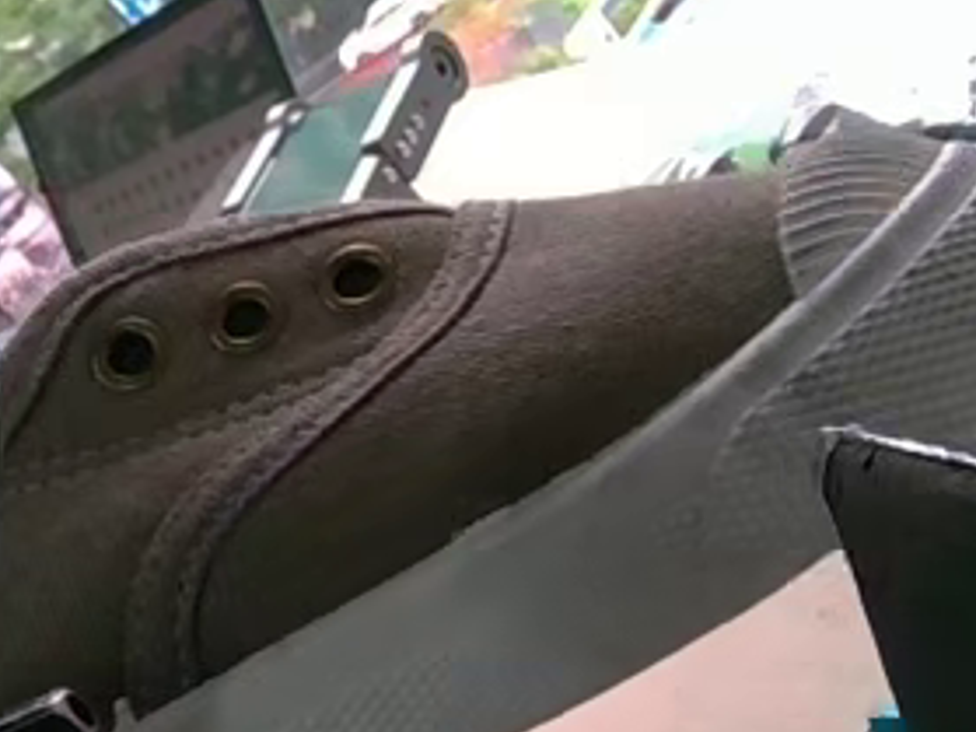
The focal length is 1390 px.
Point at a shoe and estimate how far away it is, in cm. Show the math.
Pixel: (365, 485)
Opposite edges: (397, 205), (634, 670)
Size in pixels = sqrt((634 - 397)^2 + (670 - 205)^2) = 522 px
Physical size: about 5.4 cm
Distance = focal length * physical size / size in pixels = 1390 * 5.4 / 522 = 14.4 cm
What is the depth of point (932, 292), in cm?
12.4
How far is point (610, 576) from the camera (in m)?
0.130
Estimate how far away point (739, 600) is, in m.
0.124
